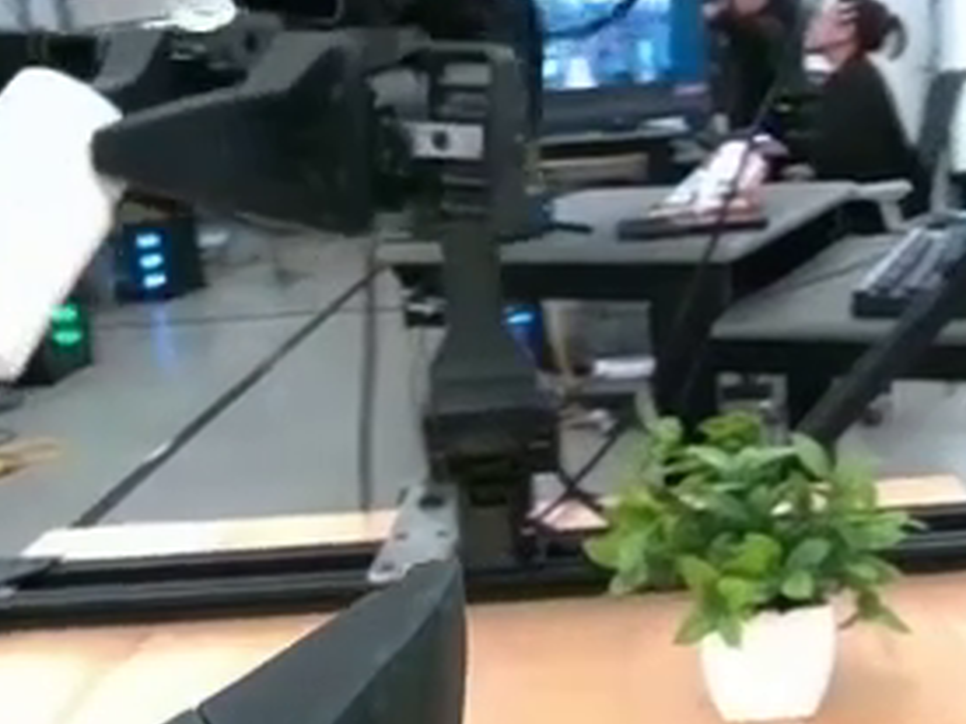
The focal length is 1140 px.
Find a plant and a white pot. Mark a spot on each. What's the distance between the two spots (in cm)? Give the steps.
Plant: at (754, 526), depth ≈ 55.7 cm
White pot: at (771, 673), depth ≈ 58.4 cm
Difference across the image ≈ 8.0 cm
Depth difference = 58.4 - 55.7 = 2.7 cm
Total distance = √(difference across the image² + depth difference²) = √(8.0² + 2.7²) = 8.4 cm
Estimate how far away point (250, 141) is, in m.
0.319
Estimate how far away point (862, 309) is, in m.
1.183
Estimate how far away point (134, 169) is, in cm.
29.6
